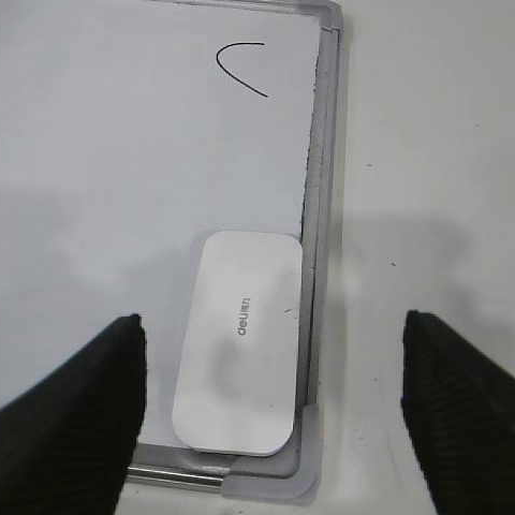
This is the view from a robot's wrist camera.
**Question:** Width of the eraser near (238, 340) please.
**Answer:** 6.0 cm

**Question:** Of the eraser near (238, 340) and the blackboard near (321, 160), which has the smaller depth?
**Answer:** the eraser

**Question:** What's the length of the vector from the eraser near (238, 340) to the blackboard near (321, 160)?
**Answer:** 18.1 cm

